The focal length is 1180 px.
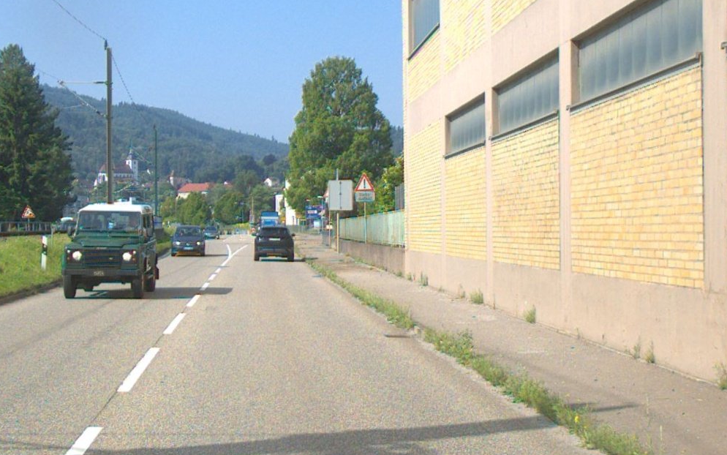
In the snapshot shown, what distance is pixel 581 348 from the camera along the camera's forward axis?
1418 cm

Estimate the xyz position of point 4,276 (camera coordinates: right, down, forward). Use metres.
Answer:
(-8.09, 1.06, 26.15)

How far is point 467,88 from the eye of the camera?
23.7 m

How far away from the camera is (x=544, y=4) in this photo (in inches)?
686

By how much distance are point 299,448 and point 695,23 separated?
6.15 metres

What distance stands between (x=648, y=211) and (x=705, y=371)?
2116 millimetres

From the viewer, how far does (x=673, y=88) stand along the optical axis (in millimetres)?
12226

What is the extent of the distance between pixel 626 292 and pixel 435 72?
14706 mm

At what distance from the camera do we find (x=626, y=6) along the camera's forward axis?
45.0 feet

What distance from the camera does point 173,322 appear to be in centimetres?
1860

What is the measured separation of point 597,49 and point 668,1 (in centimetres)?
256

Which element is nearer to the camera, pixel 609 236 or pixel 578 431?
pixel 578 431

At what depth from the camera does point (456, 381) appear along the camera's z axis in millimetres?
12042

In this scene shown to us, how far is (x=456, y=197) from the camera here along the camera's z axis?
25394 mm

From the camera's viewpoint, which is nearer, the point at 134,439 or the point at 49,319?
the point at 134,439

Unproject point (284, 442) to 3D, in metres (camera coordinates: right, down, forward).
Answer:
(-0.58, 1.49, 8.53)

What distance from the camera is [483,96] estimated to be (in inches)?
887

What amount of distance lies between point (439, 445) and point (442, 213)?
18802mm

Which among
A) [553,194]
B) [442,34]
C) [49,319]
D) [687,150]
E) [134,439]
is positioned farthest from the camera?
[442,34]

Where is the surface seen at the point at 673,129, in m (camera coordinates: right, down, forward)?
(3.11, -0.94, 12.18)

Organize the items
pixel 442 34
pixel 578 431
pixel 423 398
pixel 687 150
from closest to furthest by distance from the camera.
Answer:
1. pixel 578 431
2. pixel 423 398
3. pixel 687 150
4. pixel 442 34

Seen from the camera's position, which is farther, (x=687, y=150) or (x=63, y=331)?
(x=63, y=331)

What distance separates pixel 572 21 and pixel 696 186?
4.93 meters
